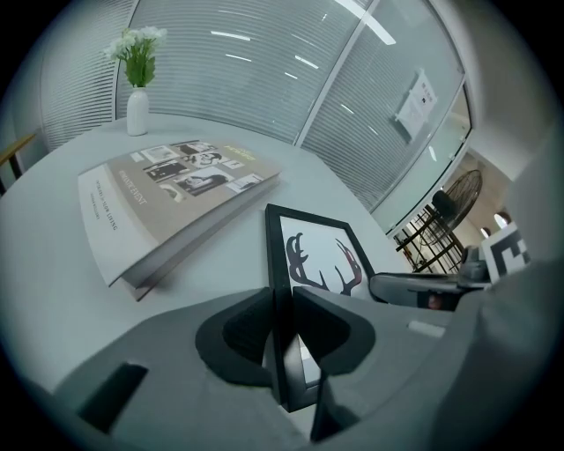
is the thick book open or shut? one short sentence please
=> the book is shut.
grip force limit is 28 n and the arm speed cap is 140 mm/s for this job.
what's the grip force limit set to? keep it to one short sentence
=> the grip force limit is 28 n.
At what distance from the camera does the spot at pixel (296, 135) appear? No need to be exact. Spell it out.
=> twenty-five inches
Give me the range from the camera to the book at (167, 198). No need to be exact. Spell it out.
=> four inches
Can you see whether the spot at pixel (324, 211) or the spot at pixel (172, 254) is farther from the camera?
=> the spot at pixel (324, 211)
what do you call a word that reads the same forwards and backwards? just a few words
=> a palindrome
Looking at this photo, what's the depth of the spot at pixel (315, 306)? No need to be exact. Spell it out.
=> three inches
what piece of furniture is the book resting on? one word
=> table
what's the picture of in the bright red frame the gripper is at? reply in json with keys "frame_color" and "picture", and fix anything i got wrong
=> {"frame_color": "black, not bright red", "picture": "dark antlers on a white background"}
